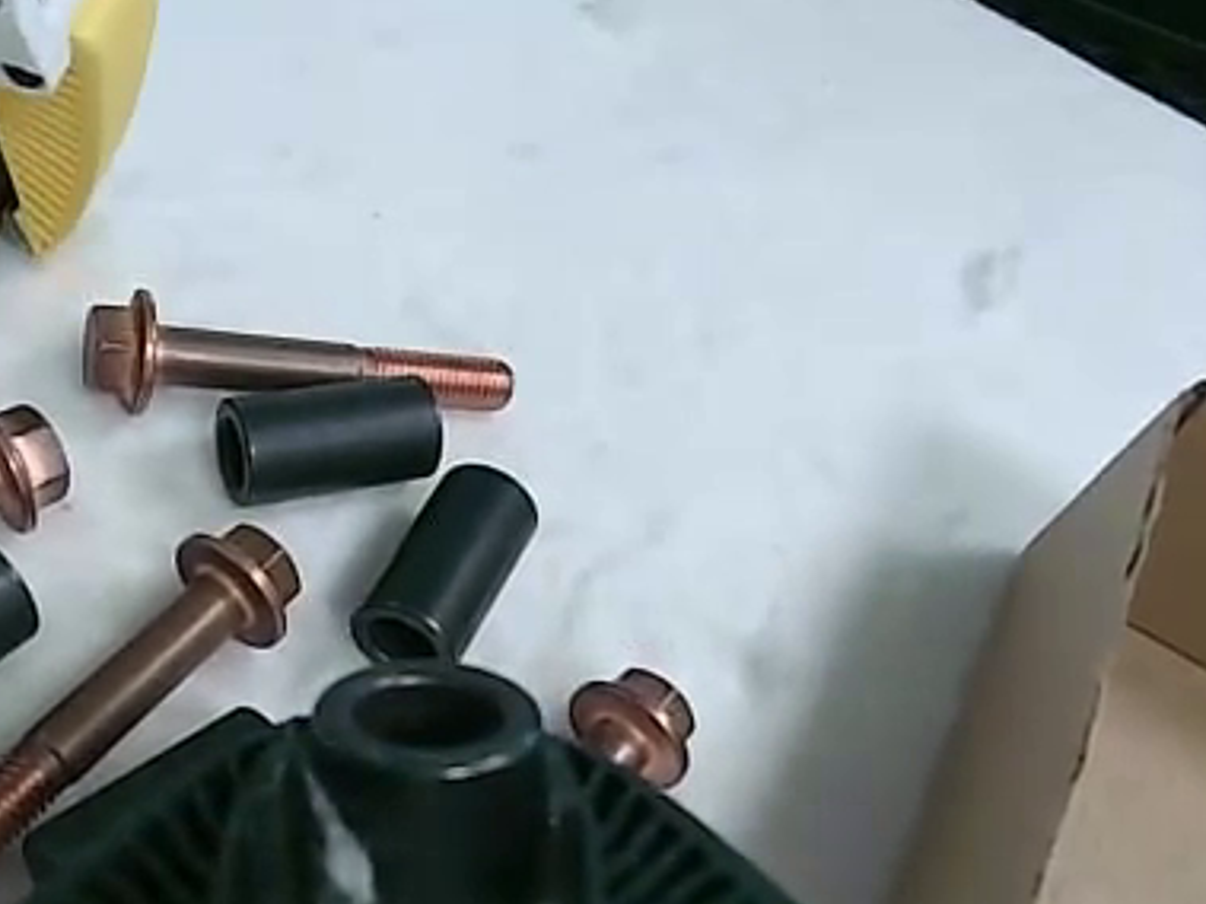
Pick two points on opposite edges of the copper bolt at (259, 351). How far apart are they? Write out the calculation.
Physical span ≈ 6.1 cm
Edges: (84, 351), (431, 351)
Span in the image = 431 - 84 = 347 px
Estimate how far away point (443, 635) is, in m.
0.214
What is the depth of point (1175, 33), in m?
0.592
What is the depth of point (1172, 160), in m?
0.389
